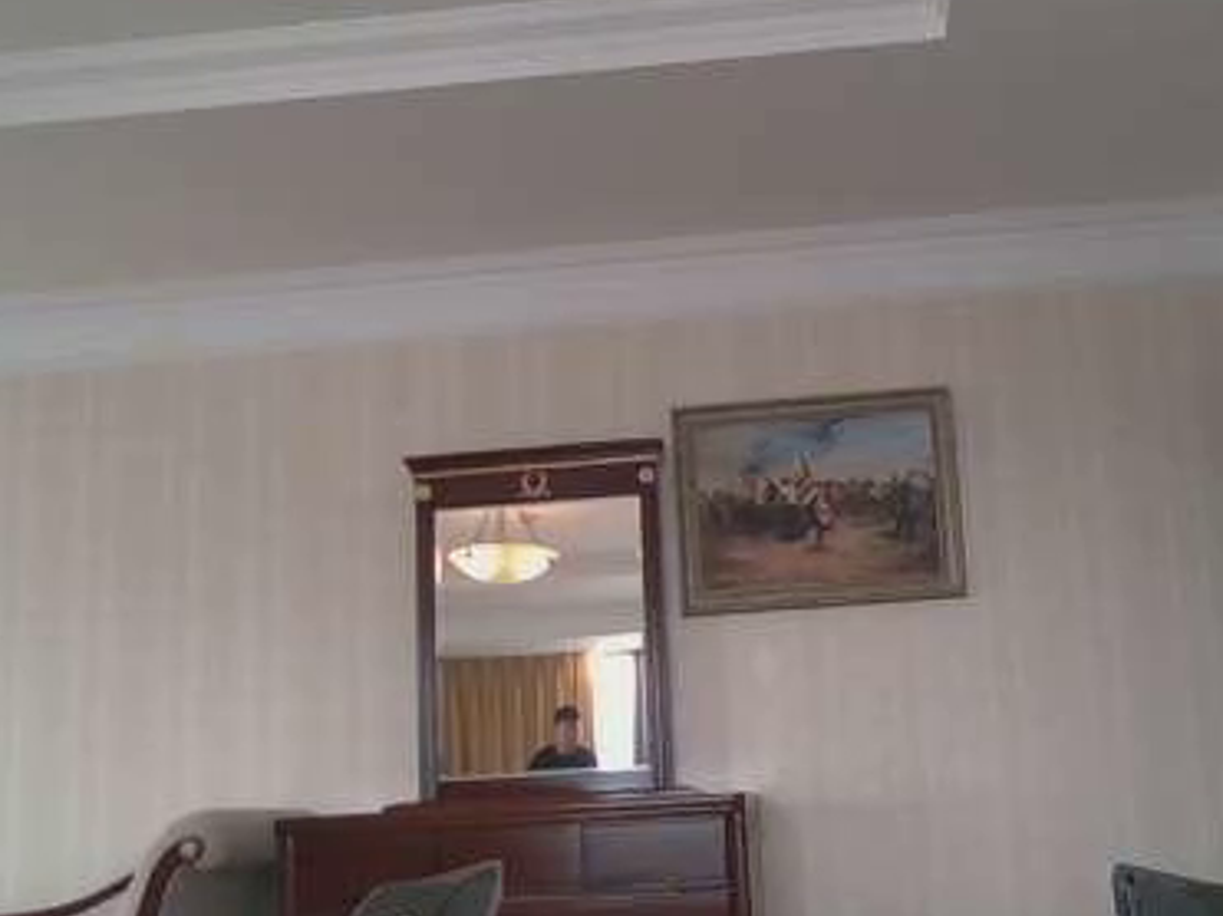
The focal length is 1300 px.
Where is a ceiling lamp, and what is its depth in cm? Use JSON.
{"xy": [506, 551], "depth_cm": 362.7}
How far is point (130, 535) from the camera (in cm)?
374.5
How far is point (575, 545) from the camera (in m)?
3.620
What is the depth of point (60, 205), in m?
3.304
